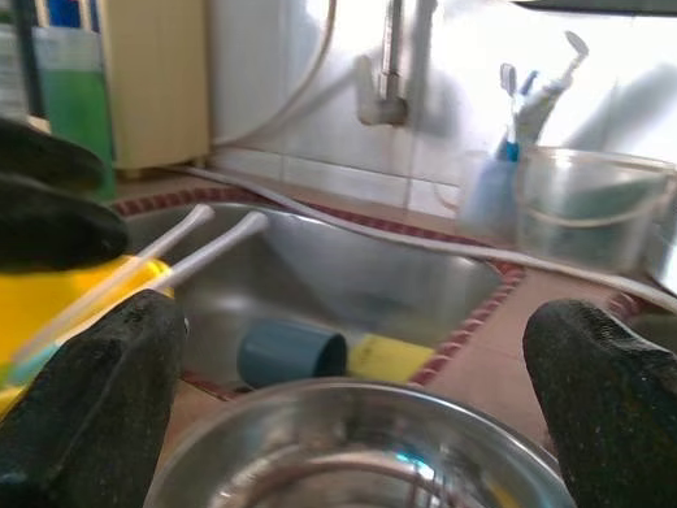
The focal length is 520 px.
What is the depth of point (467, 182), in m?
0.507
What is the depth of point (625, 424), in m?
0.070
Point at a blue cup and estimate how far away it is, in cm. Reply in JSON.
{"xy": [281, 350], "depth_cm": 48.8}
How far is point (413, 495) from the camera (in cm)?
19.7
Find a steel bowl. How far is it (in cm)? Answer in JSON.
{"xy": [274, 506], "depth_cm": 19.1}
